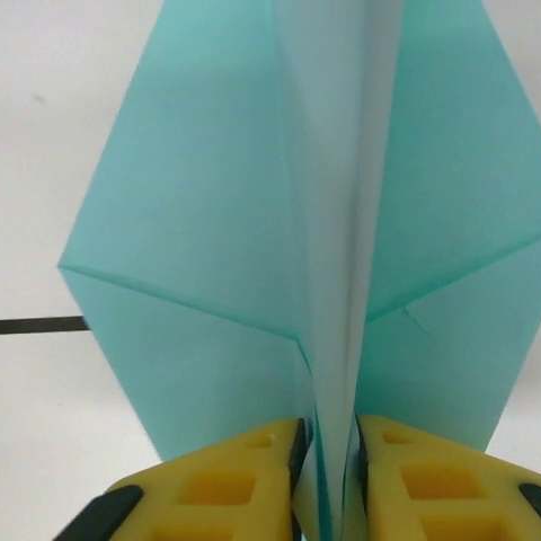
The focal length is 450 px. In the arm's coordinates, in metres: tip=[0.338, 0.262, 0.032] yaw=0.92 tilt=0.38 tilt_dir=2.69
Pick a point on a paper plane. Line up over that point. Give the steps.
Paper plane: at (443, 215)
Spot straight below the gripper: (334, 399)
Gap right in the image ≈ 0.027 m
Gap up in the image ≈ 0.047 m
Image right, in the arm's axes = (cos(yaw), sin(yaw)) = (cos(0.92), sin(0.92)) = (0.606, 0.796)
Image up, in the arm's axes = (-sin(yaw), cos(yaw)) = (-0.796, 0.606)
Move = gap right × image right + gap up × image up = 0.027 × (0.606, 0.796) + 0.047 × (-0.796, 0.606) = (-0.021, 0.050) m
New position = tip + move = (0.338, 0.262) + (-0.021, 0.050) = (0.317, 0.312) m
Distance to move = √((-0.021)² + 0.050²) = 0.054 m
Lined up before moving (within 0.02 m)? 0.054 ≥ 0.02, so no
